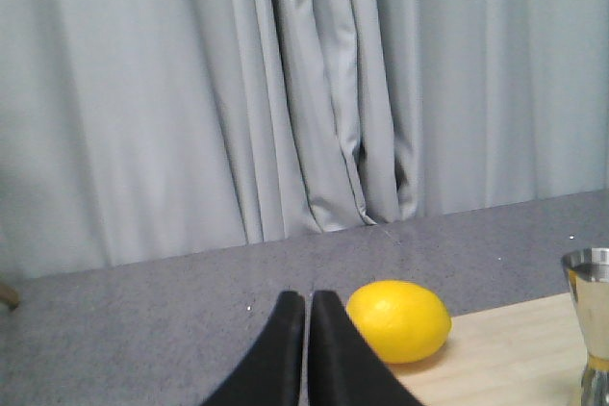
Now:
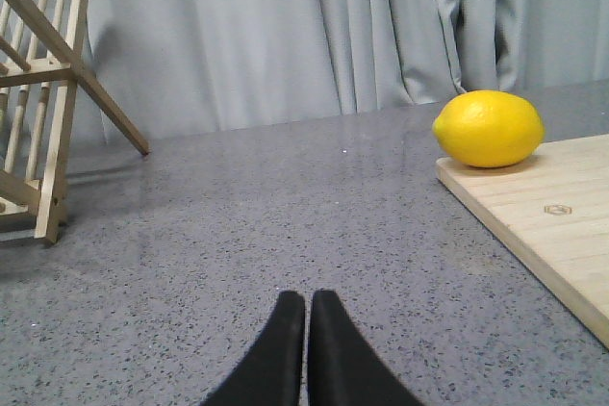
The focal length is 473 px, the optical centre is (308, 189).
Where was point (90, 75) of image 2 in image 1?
out of view
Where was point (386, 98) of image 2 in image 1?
[293, 226]
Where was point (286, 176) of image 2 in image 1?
[180, 353]
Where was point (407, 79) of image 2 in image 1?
[314, 207]
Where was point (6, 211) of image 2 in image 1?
out of view
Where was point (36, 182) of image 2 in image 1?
out of view
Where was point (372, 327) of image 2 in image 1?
out of view
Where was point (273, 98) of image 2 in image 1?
[172, 229]
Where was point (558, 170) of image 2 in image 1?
[468, 367]
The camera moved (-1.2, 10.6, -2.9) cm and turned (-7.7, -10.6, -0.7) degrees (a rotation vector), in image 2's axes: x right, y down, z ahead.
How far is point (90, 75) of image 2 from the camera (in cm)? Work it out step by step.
In image 1: out of view, so can't triangulate
Depth ~ 52.2 cm
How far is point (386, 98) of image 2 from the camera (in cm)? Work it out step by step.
In image 1: (293, 226)
Lens distortion: small
Without the rotation = (293, 226) rotated by (7.7, 10.6, 0.7) degrees = (381, 163)
Parallax in y = 163 - 98 = 65 px
Pixels from centre = 163 - 189 = -26 px
Depth = (focal length * move down - pixels from centre * move ahead) / parallax = (473 * 10.6 - (-26) * (-2.9)) / 65 = (5013.8 - 75.4) / 65 = 4938.4 / 65 = 76.0 cm
